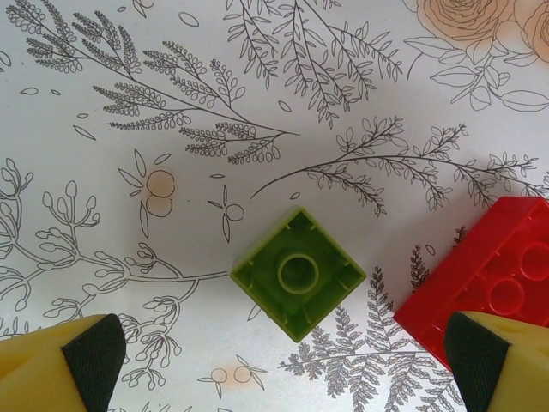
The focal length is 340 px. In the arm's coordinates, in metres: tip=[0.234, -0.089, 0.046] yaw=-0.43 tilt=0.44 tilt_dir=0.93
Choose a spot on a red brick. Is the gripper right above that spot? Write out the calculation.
Red brick: pixel (497, 275)
Where the gripper would land: (279, 310)
Gap right in the image ~ 0.075 m
Gap up in the image ~ 0.009 m
Image right, in the arm's axes = (cos(yaw), sin(yaw)) = (cos(-0.43), sin(-0.43)) = (0.909, -0.417)
Image up, in the arm's axes = (-sin(yaw), cos(yaw)) = (0.417, 0.909)
Move = gap right * image right + gap up * image up = 0.075 * (0.909, -0.417) + 0.009 * (0.417, 0.909) = (0.072, -0.023) m
Goal = tip + move = (0.234, -0.089) + (0.072, -0.023) = (0.306, -0.112) m
Length of the move = sqrt(0.072**2 + (-0.023)**2) = 0.076 m
Lined up (within 0.02 m)? 0.076 >= 0.02, so no
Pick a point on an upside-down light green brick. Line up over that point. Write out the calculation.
Upside-down light green brick: pixel (298, 273)
Where the gripper would land: (279, 310)
Gap right in the image ~ 0.008 m
Gap up in the image ~ 0.009 m
Image right, in the arm's axes = (cos(yaw), sin(yaw)) = (cos(-0.43), sin(-0.43)) = (0.909, -0.417)
Image up, in the arm's axes = (-sin(yaw), cos(yaw)) = (0.417, 0.909)
Move = gap right * image right + gap up * image up = 0.008 * (0.909, -0.417) + 0.009 * (0.417, 0.909) = (0.011, 0.005) m
Goal = tip + move = (0.234, -0.089) + (0.011, 0.005) = (0.245, -0.084) m
Length of the move = sqrt(0.011**2 + 0.005**2) = 0.012 m
Lined up before moving (within 0.02 m)? 0.012 < 0.02, so yes
